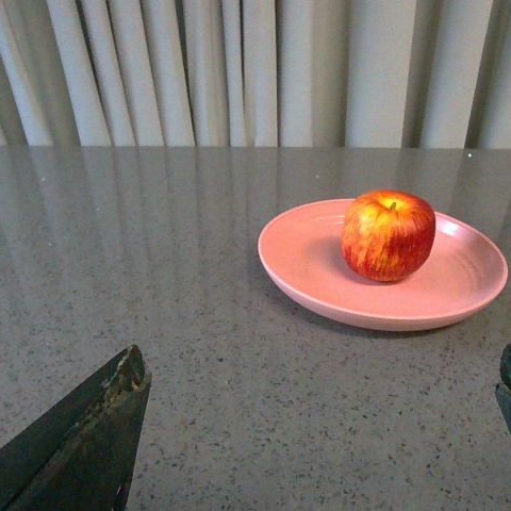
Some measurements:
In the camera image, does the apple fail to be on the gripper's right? no
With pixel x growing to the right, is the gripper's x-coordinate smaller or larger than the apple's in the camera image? smaller
